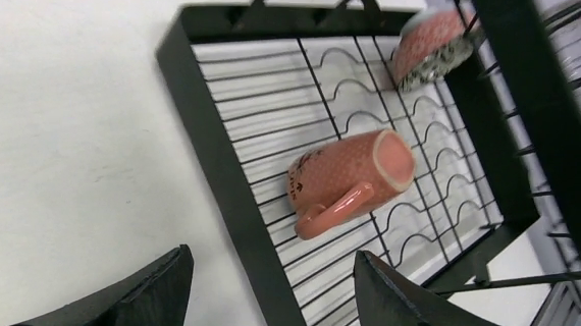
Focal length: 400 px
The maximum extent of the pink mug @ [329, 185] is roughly 9.8 cm.
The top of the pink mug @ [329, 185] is 11.6 cm above the table.
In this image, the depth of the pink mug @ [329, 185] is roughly 28.7 cm.
